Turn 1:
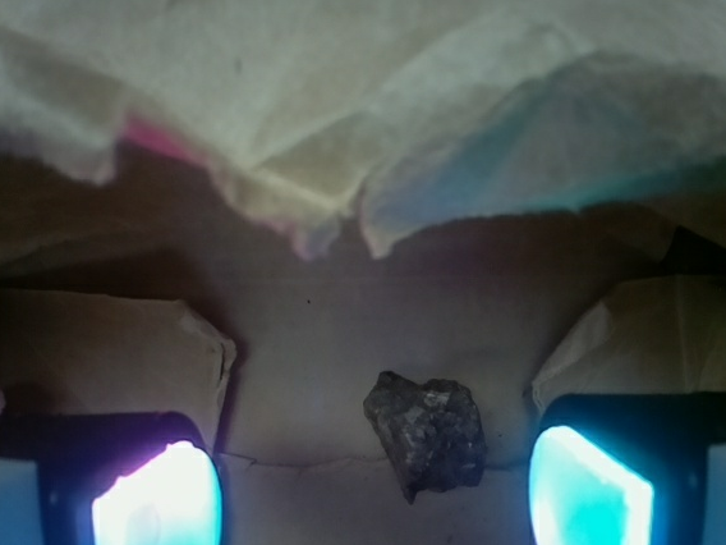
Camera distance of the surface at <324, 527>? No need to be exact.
The camera is 13 cm from the surface at <324, 527>.
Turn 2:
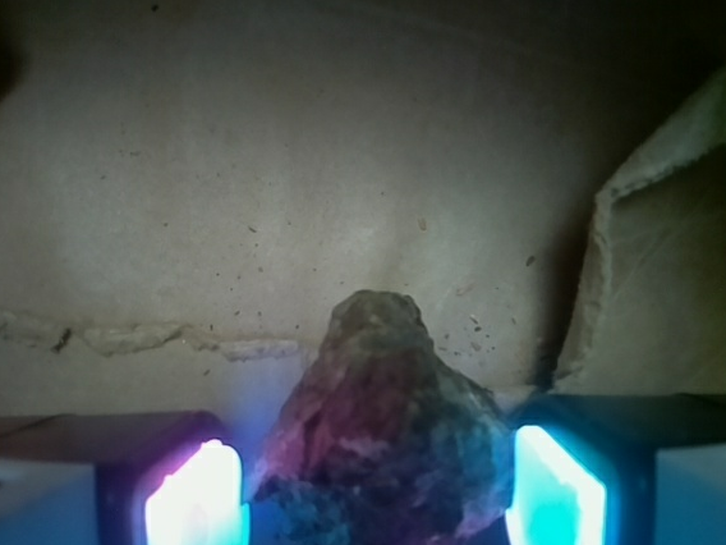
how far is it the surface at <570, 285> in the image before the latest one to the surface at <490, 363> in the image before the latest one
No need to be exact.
~4 cm
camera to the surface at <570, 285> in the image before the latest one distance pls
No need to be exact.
Maybe 14 cm.
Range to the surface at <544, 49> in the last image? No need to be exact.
It's 9 cm away.
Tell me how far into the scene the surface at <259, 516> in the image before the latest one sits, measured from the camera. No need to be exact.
The depth is 13 cm.
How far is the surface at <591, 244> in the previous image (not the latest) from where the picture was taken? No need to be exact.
14 cm.
